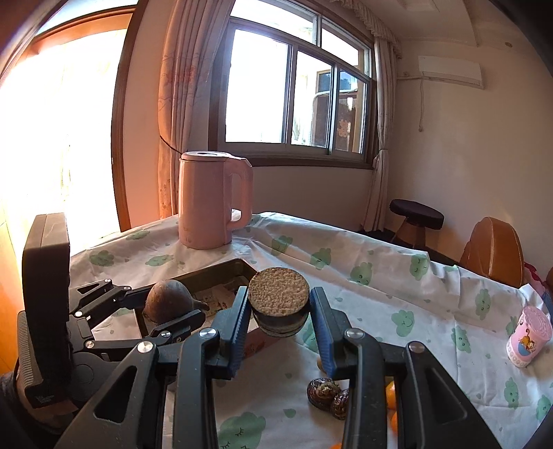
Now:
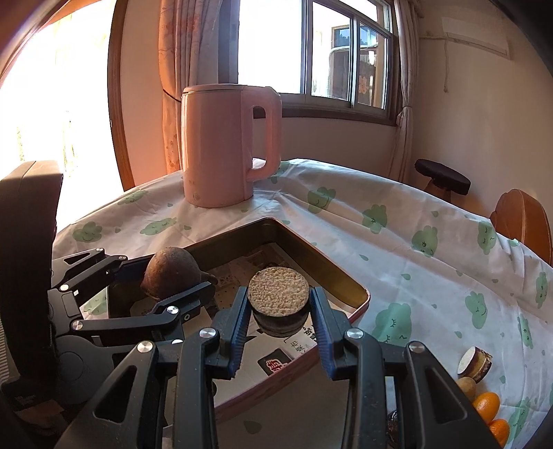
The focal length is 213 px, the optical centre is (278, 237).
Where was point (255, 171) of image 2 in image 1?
[233, 222]
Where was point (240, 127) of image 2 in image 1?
[222, 189]
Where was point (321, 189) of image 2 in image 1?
[282, 237]
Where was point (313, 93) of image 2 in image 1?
[293, 142]
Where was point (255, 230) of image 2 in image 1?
[230, 266]
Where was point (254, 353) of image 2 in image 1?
hidden
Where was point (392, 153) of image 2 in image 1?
[369, 195]
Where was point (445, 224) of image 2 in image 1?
[379, 259]
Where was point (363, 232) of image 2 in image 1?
[309, 269]
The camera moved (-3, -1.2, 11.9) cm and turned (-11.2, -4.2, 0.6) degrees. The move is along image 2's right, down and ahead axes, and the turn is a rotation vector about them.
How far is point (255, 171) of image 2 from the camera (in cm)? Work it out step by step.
Same point in image 1: (233, 222)
Lens distortion: small
Corrected for the turn = (233, 222) rotated by (11.2, 4.2, -0.6) degrees = (248, 180)
Shift in y = 180 - 171 = 9 px, too small to triangulate
Depth ~ 35.3 cm
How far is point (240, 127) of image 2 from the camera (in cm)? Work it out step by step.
Same point in image 1: (222, 189)
Lens distortion: too large to triangulate
Depth ~ 30.1 cm
